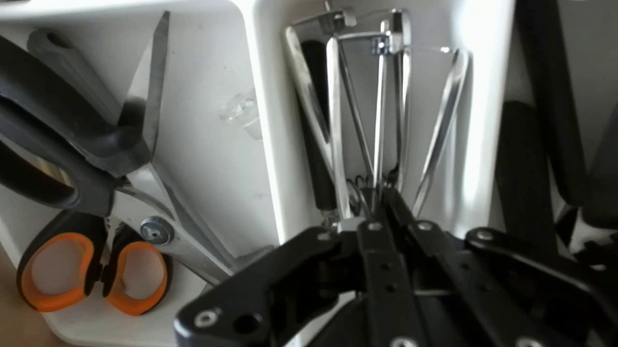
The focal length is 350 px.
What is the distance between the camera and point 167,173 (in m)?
0.23

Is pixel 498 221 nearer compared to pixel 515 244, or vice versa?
pixel 515 244

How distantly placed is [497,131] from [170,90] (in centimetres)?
17.5

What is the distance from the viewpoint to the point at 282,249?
0.370 feet

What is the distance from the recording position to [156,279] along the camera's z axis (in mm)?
265

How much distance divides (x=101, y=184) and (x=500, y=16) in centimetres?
19.5

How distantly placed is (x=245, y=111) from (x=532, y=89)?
0.14 m

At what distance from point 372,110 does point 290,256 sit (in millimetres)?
99

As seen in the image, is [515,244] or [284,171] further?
[284,171]

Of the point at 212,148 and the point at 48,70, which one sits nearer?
the point at 48,70

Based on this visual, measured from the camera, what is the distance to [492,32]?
0.433 ft

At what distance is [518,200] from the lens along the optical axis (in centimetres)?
19.2

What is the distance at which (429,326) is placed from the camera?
0.08 meters

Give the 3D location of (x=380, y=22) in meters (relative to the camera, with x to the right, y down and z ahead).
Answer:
(0.032, -0.070, 0.163)

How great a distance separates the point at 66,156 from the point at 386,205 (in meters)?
0.16

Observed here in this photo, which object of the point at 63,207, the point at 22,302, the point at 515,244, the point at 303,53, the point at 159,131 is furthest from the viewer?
the point at 22,302

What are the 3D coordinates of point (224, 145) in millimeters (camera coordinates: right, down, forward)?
(-54, -18, 219)

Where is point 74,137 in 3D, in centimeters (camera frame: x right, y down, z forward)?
(-11.2, -1.8, 16.7)

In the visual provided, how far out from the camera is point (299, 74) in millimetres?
167

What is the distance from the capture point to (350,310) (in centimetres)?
9.0

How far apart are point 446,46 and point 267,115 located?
9.2cm

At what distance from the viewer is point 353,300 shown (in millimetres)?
95

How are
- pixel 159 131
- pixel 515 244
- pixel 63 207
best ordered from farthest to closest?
pixel 159 131 > pixel 63 207 > pixel 515 244
